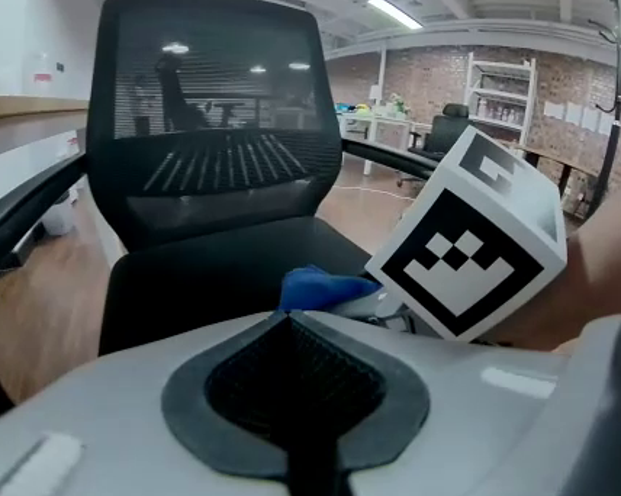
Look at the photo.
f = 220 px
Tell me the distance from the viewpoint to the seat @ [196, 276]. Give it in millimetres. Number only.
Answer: 351
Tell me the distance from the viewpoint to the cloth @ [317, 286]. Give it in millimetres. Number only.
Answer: 221
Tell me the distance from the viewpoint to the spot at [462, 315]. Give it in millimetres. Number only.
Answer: 91
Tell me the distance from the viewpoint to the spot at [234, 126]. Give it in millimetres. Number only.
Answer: 353
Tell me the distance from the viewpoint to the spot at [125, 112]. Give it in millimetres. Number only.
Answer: 232
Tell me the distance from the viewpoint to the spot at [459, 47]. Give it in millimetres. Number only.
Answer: 2647
